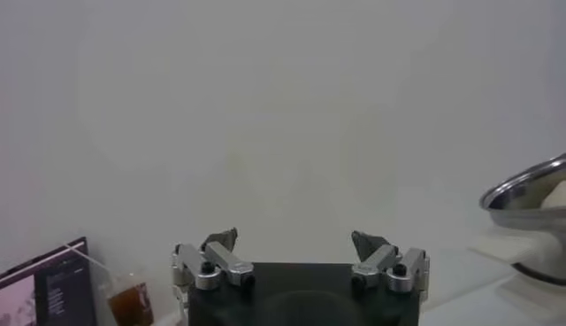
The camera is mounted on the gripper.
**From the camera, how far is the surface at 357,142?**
64.9cm.

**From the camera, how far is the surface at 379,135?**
64.4cm.

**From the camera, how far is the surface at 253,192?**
67.6cm.

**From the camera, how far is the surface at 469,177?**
61.8cm.

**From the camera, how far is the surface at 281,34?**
67.7cm.

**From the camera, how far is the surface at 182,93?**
70.4cm.

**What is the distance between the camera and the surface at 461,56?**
63.2cm.

